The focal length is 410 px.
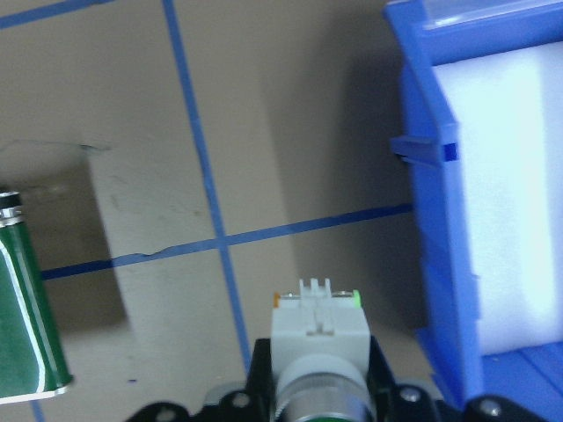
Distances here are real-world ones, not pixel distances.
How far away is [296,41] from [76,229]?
275 millimetres

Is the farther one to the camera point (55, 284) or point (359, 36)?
point (55, 284)

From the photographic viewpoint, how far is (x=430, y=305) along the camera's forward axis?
1.282ft

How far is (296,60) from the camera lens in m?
0.363

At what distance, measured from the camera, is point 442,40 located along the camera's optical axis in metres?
0.303

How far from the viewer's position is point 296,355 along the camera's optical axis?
0.466 ft

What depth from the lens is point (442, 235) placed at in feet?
0.989

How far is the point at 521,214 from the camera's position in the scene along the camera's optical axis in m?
0.371

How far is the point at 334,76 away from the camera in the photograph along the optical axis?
364 millimetres

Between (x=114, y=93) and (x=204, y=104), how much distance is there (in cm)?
8.3

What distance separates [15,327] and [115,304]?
0.091 metres

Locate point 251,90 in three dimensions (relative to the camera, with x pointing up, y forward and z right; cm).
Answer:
(10.9, 36.9, -3.1)

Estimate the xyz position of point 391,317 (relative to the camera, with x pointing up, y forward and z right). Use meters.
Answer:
(-0.107, 0.405, 0.106)

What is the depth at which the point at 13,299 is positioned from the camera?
0.335 metres

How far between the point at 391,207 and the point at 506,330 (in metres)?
0.161

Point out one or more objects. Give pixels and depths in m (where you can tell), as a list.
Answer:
- blue bin (435, 219)
- brown counter (289, 132): 0.375 m
- button (319, 326): 0.147 m

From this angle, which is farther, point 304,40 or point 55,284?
point 55,284
